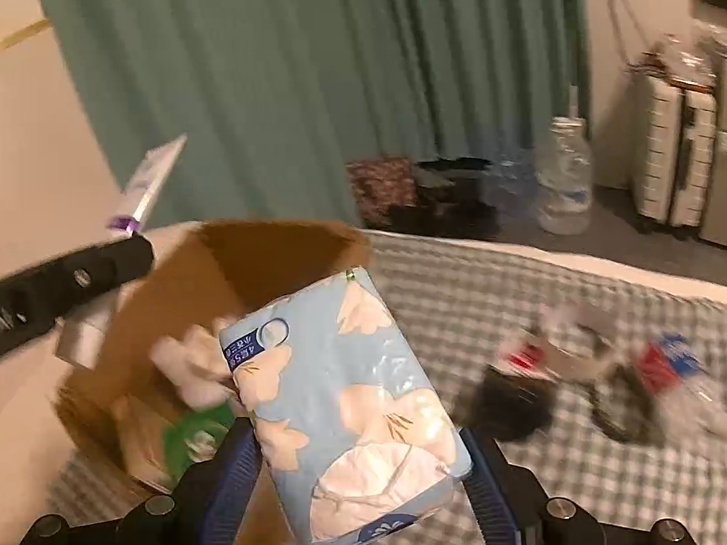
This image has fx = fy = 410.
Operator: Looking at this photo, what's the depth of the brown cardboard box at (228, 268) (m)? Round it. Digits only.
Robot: 0.45
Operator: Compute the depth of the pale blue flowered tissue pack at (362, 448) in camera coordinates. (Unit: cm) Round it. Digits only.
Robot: 9
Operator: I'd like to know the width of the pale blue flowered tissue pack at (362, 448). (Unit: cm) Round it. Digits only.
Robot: 5
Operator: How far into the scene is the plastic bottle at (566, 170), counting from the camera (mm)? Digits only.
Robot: 1229
